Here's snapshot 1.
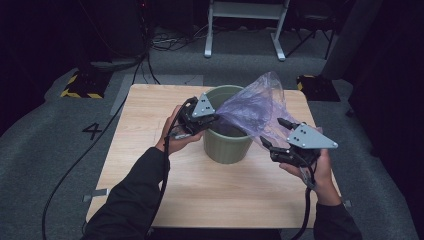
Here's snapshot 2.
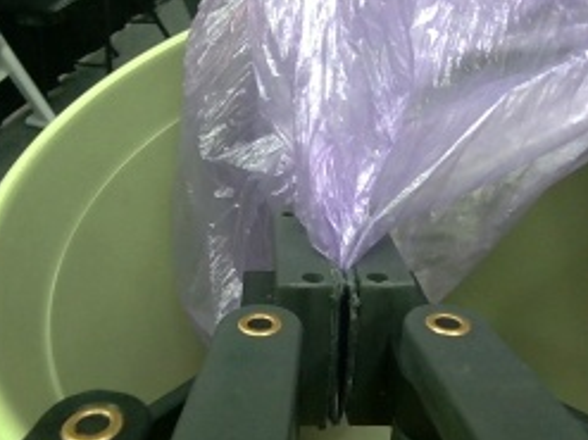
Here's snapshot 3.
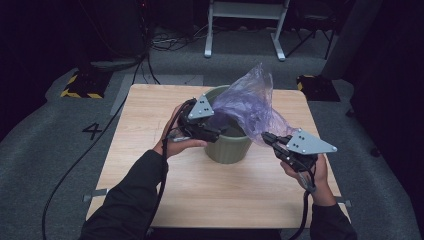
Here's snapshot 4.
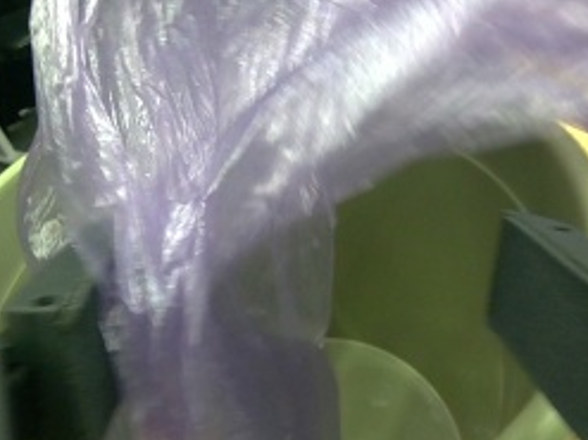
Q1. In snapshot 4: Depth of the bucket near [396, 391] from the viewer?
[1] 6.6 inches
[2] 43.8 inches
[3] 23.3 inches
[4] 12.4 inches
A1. 4

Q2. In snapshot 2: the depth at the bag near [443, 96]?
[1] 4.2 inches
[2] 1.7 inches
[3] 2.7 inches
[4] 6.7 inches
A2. 1

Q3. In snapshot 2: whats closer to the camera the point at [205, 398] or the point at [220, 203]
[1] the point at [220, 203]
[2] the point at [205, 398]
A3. 2

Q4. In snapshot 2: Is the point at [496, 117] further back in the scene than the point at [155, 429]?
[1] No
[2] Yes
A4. 2

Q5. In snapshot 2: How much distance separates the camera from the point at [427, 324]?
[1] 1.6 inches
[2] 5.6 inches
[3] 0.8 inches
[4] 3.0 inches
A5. 4

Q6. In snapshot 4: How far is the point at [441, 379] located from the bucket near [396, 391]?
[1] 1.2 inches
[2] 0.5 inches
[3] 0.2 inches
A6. 1

